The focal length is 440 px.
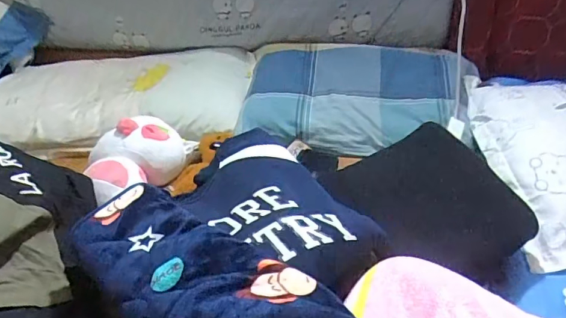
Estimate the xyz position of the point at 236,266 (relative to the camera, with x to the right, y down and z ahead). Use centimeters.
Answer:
(-4.7, 10.7, 45.2)

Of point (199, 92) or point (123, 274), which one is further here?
point (199, 92)

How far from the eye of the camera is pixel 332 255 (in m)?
0.535

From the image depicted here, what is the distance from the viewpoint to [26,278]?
553 millimetres

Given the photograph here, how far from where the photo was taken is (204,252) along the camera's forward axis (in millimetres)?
468

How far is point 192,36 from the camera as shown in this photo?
3.915 feet

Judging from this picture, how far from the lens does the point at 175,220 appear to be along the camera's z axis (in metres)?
0.537

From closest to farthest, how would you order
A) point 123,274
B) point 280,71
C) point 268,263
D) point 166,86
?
point 268,263, point 123,274, point 166,86, point 280,71

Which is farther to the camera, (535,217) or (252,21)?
(252,21)

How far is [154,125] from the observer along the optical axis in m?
0.863

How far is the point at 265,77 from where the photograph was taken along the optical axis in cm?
115.1

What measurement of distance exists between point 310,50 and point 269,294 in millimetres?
836

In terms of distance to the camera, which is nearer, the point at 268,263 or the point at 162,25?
the point at 268,263

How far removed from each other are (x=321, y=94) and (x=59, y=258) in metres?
0.624

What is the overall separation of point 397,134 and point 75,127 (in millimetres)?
710

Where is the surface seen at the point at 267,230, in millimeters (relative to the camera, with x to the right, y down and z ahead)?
(-18, 84, 531)

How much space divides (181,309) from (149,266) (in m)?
0.086

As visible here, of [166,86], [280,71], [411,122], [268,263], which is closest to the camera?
[268,263]

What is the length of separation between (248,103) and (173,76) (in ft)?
0.774

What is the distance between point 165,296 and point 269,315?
12.8 cm

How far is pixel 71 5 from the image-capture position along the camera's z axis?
45.94 inches

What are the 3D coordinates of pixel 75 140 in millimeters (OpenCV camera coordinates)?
(-467, -42, 987)

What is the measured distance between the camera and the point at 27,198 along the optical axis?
604mm
